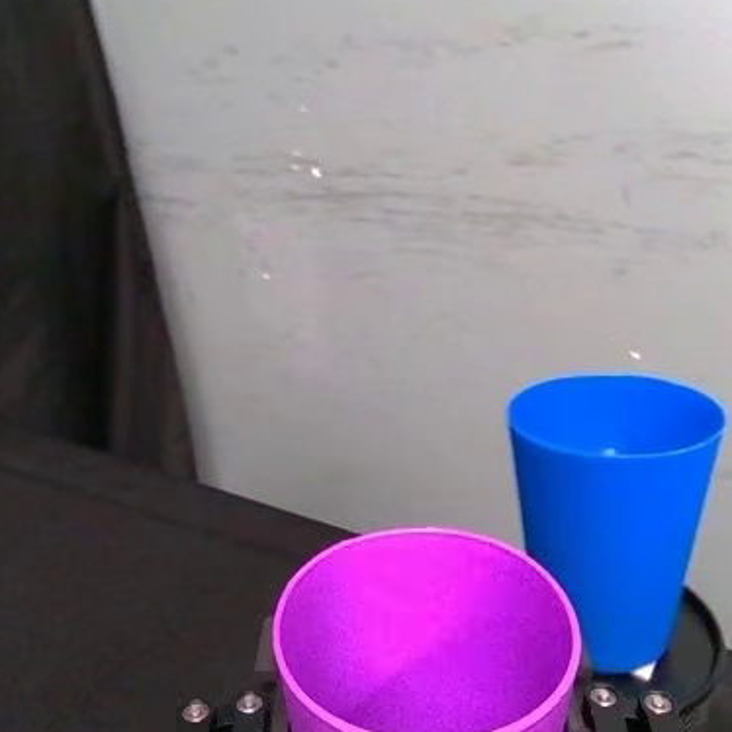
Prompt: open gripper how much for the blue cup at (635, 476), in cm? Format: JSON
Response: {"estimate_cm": 5.0}

